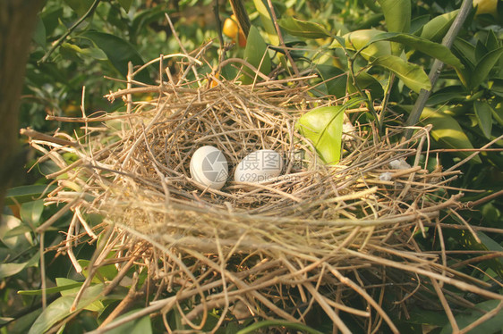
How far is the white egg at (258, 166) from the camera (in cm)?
41.1
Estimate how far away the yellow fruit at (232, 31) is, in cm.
54.6
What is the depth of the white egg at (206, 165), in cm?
41.3
